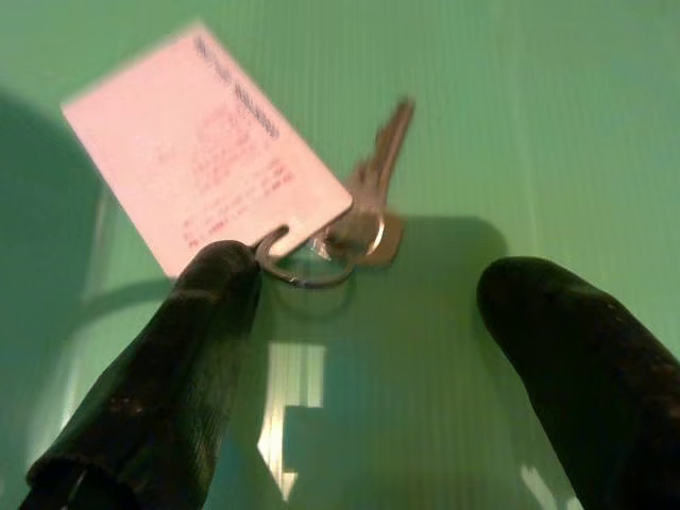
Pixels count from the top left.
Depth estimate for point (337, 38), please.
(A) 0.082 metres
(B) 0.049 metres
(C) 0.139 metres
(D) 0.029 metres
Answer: (C) 0.139 metres
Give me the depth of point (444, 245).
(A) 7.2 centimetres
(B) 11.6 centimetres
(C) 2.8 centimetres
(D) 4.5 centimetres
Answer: (B) 11.6 centimetres
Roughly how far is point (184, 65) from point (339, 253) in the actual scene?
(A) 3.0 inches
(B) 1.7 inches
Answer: (A) 3.0 inches
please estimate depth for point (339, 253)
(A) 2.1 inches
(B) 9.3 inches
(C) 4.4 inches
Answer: (C) 4.4 inches
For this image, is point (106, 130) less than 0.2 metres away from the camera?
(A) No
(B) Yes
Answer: (B) Yes
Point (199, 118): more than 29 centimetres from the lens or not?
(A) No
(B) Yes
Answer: (A) No
